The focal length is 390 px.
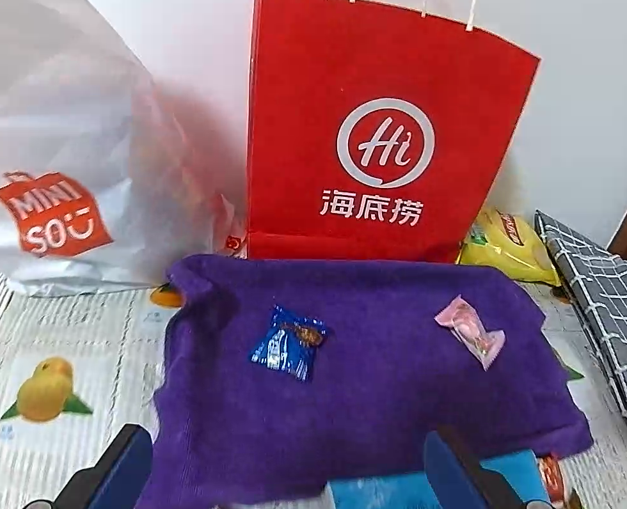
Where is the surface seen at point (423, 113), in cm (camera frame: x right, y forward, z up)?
(9.2, 30.5, 12.0)

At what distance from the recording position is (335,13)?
0.813ft

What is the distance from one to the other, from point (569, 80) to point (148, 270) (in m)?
0.574

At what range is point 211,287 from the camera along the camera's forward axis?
0.320 metres

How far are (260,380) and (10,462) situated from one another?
0.220 metres

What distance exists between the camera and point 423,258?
0.402 m

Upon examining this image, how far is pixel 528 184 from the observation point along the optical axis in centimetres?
52.1

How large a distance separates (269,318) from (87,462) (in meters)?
0.201

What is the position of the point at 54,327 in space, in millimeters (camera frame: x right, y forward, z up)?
(-245, 309, -60)

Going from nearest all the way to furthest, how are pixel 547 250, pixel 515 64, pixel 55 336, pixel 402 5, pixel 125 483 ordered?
pixel 125 483, pixel 515 64, pixel 55 336, pixel 402 5, pixel 547 250

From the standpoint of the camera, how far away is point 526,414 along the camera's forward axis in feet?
0.990

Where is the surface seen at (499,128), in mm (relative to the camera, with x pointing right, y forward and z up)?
(164, 311, 118)

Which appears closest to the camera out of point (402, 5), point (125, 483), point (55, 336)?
point (125, 483)

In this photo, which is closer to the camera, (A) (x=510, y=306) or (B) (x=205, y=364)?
(B) (x=205, y=364)

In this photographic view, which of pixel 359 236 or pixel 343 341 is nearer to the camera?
pixel 343 341

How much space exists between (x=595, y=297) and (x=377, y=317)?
0.950ft

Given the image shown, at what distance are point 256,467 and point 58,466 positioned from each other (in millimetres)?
154

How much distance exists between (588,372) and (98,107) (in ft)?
1.762

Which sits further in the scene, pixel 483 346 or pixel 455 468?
pixel 483 346

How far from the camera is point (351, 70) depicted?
27.9 centimetres

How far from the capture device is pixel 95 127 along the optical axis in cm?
23.3

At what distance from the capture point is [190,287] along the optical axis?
31.1cm

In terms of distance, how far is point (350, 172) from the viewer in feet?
1.112
